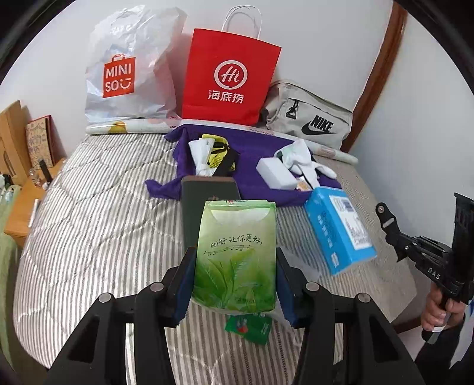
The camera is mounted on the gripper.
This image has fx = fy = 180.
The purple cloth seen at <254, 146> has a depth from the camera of 17 inches.
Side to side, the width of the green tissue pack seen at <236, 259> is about 2 inches.
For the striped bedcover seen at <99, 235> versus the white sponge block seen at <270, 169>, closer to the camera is the striped bedcover.
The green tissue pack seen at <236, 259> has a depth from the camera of 4 inches.
